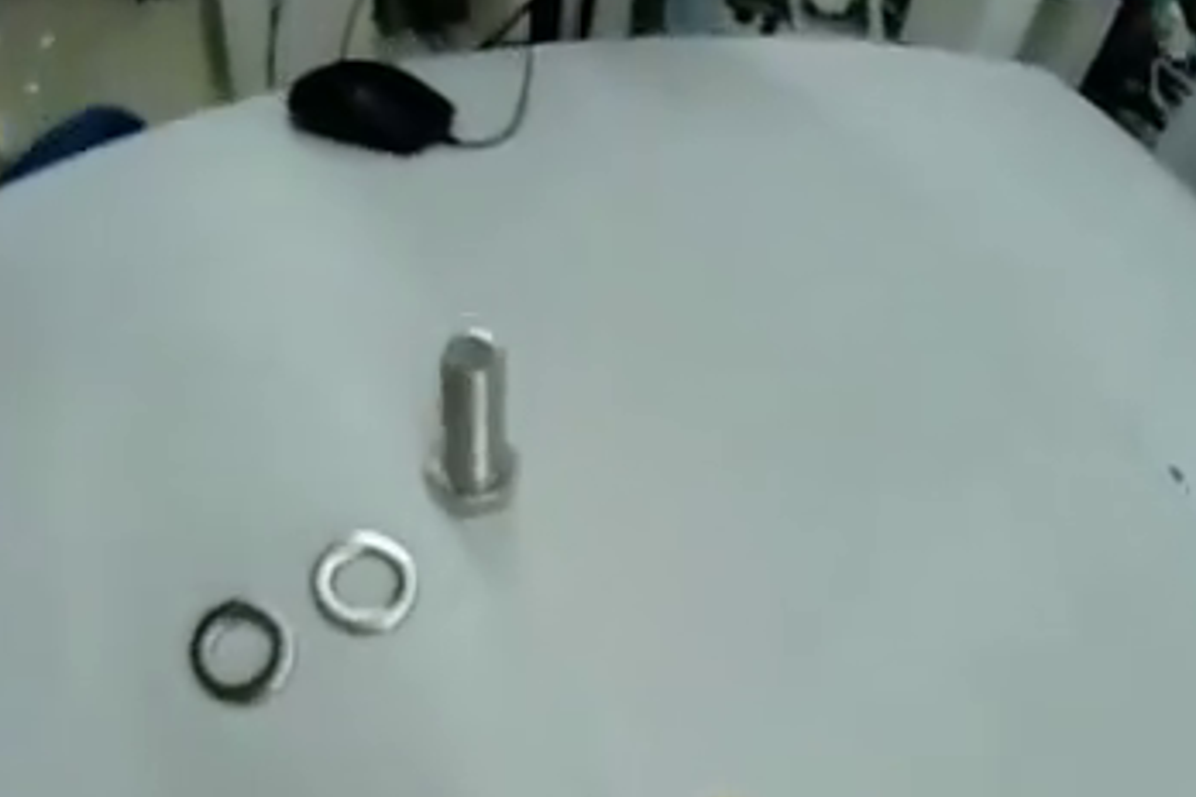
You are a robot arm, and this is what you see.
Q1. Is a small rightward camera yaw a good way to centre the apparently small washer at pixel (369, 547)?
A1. no

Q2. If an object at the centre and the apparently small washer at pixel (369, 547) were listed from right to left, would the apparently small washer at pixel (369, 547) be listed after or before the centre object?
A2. after

